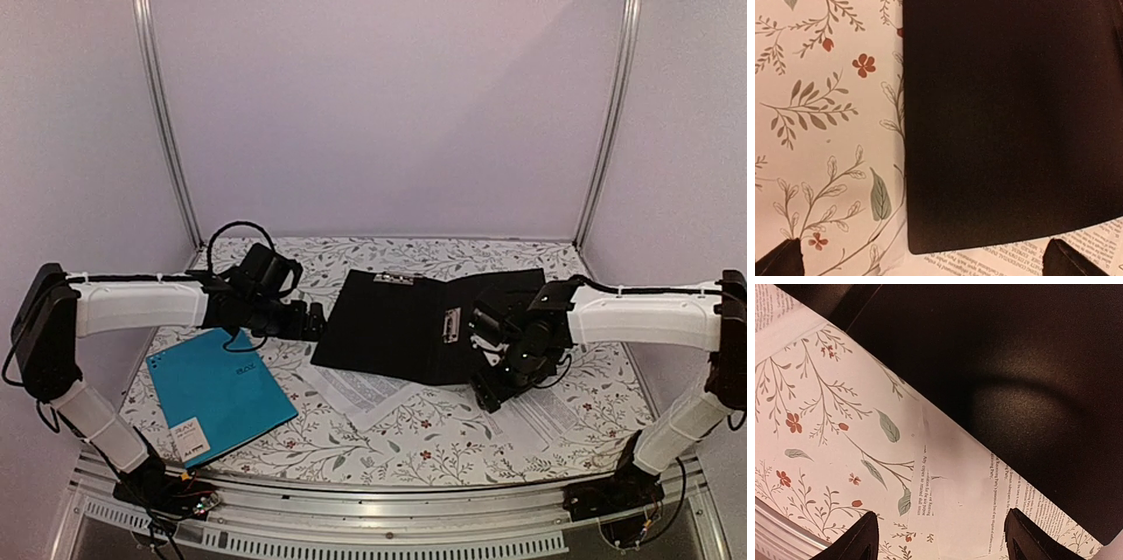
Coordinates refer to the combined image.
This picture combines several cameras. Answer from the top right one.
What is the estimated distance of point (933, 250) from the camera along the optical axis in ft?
0.61

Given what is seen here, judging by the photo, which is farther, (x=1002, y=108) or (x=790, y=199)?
(x=1002, y=108)

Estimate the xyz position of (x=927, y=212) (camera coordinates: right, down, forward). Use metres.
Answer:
(-0.007, 0.050, 0.189)

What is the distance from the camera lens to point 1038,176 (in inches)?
8.35

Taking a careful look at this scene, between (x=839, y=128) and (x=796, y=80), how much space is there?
1.84 inches

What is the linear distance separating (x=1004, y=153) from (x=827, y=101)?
0.427 feet

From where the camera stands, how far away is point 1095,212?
223 mm

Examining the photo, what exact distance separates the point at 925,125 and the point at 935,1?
10.1cm

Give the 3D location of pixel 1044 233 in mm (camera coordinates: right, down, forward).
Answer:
(82, 75, 208)

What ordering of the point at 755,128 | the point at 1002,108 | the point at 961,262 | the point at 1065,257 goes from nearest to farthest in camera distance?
the point at 1065,257
the point at 755,128
the point at 961,262
the point at 1002,108

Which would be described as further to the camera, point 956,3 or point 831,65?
point 956,3

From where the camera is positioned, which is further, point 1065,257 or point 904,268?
point 904,268

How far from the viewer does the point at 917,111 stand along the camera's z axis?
196 millimetres

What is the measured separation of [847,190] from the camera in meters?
0.18

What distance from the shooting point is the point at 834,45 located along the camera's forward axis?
0.19 metres

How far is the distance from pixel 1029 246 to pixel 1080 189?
63 millimetres

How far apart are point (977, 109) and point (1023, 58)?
0.203 ft

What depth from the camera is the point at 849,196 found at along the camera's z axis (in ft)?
0.59

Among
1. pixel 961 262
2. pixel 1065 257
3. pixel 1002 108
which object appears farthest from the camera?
pixel 1002 108

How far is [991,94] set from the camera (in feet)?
0.69

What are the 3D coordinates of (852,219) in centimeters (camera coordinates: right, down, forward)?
(-5.6, 5.4, 17.8)

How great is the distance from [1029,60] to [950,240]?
0.15 m

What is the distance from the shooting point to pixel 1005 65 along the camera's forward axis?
0.22 meters
